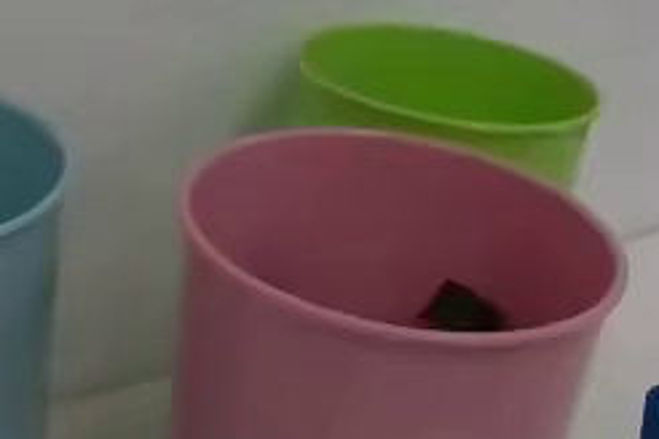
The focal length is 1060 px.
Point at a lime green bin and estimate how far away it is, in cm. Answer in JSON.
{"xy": [563, 129], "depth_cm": 50.6}
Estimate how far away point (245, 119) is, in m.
0.62
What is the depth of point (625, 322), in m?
0.78
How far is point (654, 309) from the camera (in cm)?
80.3
